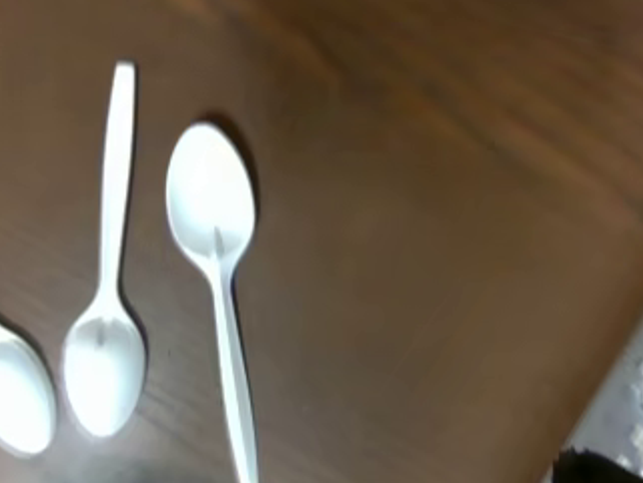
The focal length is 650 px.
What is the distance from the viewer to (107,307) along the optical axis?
28.5cm

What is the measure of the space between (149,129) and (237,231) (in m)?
0.061

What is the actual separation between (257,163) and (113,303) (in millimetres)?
91

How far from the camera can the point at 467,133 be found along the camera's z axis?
301 mm

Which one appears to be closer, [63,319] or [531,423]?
[63,319]

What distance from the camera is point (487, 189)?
30.3cm

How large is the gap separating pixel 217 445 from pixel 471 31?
0.721ft

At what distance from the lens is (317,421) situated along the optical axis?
0.302m

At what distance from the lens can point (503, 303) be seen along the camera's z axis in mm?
307

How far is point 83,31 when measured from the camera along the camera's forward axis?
280 mm

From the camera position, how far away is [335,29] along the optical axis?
0.292 metres

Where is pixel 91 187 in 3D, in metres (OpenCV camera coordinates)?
(-0.104, -0.024, 0.284)

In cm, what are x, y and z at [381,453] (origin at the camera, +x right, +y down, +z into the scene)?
(2.7, 9.9, 30.6)

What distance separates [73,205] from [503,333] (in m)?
0.205

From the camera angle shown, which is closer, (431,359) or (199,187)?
(199,187)

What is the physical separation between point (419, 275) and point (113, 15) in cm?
18.0

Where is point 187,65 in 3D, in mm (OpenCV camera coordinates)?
(-60, -78, 286)

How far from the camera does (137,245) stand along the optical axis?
11.33 inches

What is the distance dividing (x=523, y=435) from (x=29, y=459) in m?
0.232

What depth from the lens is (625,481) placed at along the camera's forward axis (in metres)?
0.084

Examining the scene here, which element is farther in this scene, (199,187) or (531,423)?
(531,423)
